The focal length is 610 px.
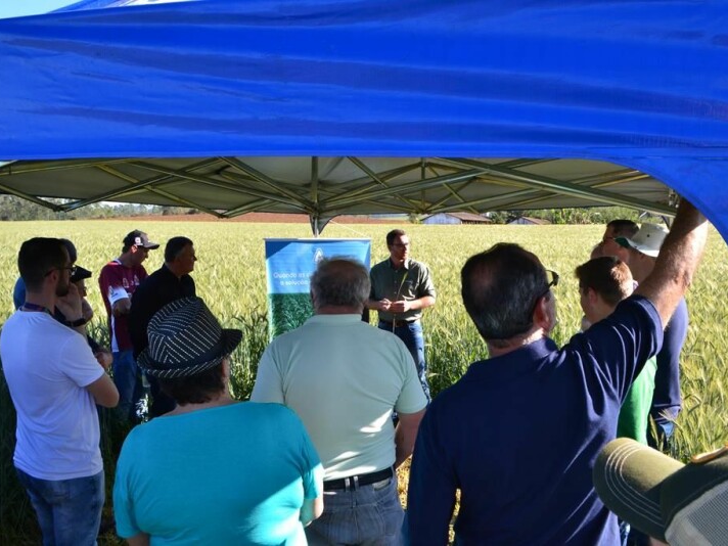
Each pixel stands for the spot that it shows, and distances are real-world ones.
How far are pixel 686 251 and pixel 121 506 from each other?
5.41ft

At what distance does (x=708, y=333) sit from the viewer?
646cm

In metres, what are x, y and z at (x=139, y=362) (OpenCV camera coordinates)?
(-0.63, 0.25, 1.70)

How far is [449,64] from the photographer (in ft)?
4.70

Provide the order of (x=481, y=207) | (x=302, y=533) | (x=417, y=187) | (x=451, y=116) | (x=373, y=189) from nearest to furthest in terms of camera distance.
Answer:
(x=451, y=116) → (x=302, y=533) → (x=417, y=187) → (x=373, y=189) → (x=481, y=207)

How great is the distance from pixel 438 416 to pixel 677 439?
9.57ft

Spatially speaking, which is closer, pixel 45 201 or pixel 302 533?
pixel 302 533

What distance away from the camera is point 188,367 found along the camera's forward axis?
1.55 metres

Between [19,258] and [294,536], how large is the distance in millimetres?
1650

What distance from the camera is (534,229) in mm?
44678

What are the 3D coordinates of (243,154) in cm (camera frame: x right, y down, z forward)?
(-30, -29, 148)

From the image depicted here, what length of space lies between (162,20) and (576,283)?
10.6 metres

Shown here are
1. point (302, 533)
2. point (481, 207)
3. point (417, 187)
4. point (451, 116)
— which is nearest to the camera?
point (451, 116)

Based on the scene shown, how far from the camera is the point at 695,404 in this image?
4.13 metres

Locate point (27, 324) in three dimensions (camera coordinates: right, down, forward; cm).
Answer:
(-130, 20, 231)

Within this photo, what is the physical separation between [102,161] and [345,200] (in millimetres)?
1988

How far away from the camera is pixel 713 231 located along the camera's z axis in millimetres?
36583

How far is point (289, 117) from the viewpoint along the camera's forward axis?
1.45 metres

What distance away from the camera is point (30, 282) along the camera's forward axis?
2390 mm

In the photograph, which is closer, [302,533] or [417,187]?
[302,533]

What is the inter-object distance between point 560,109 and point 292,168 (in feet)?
8.48

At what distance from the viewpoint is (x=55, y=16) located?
1449 millimetres

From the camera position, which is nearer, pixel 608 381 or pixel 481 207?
pixel 608 381
